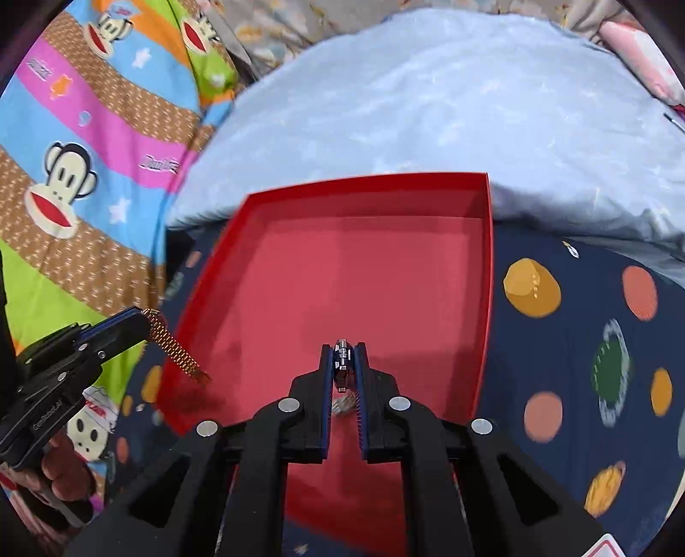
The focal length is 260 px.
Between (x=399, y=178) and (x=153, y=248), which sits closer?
(x=399, y=178)

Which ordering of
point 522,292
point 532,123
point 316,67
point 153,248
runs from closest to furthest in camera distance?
point 522,292 → point 532,123 → point 153,248 → point 316,67

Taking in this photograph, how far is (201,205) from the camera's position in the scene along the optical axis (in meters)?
0.340

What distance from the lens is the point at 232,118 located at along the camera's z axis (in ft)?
1.740

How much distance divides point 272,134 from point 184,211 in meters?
0.188

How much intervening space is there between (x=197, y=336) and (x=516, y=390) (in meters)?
0.271

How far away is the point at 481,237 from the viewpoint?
7.43 inches

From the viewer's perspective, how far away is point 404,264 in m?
0.207

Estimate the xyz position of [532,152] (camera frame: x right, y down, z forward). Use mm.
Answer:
(167, -120, 168)

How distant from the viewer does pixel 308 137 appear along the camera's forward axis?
0.304 m

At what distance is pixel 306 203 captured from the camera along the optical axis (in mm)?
253

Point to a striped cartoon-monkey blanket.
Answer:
(86, 172)

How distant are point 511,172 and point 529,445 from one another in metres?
0.199

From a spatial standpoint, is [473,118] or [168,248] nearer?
[473,118]

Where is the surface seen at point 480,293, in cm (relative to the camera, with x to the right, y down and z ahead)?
(9.6, 0.4, 17.1)

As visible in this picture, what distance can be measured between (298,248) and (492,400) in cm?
21.9

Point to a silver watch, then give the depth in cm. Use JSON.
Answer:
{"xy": [343, 364], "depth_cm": 11.5}

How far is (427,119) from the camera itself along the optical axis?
0.774 feet

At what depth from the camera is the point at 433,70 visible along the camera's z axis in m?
0.300
